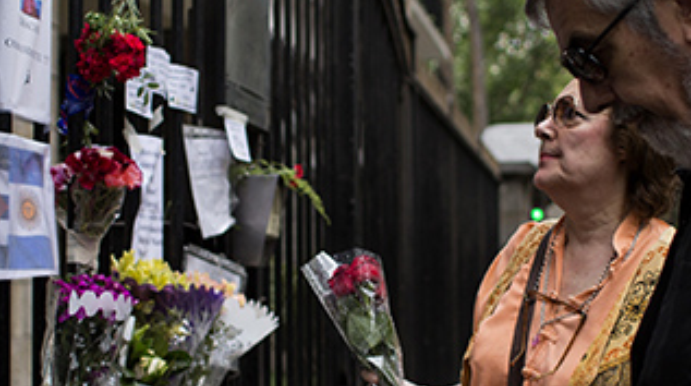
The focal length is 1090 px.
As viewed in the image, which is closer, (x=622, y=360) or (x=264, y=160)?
(x=622, y=360)

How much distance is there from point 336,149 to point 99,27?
7.81ft

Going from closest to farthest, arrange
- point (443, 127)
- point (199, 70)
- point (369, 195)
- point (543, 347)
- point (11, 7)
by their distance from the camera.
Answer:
point (11, 7) → point (543, 347) → point (199, 70) → point (369, 195) → point (443, 127)

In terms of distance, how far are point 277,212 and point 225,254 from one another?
223 millimetres

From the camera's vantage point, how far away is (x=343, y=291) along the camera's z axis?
9.00ft

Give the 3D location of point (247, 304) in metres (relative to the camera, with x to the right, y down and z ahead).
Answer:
(-0.27, 0.31, 3.00)

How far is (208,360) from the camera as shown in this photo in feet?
9.03

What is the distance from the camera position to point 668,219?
3151 millimetres

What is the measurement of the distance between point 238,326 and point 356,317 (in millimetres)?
365

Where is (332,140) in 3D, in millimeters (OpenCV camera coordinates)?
(-56, -231, 4818)

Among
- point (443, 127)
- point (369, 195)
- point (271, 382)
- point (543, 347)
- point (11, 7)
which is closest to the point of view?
point (11, 7)

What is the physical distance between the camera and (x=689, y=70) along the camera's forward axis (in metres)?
1.76

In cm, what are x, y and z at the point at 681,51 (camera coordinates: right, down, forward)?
(55, -23, 175)

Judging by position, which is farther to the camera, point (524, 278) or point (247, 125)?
point (247, 125)

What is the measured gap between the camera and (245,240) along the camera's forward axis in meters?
3.64

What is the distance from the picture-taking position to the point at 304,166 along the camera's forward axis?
450 cm

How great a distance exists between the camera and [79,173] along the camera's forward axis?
2380 millimetres

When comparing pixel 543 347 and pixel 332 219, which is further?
pixel 332 219

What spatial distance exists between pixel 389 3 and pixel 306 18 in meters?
1.26

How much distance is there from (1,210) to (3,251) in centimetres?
9

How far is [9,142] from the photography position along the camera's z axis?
2295mm

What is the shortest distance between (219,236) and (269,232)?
171 millimetres

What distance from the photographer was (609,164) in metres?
2.99
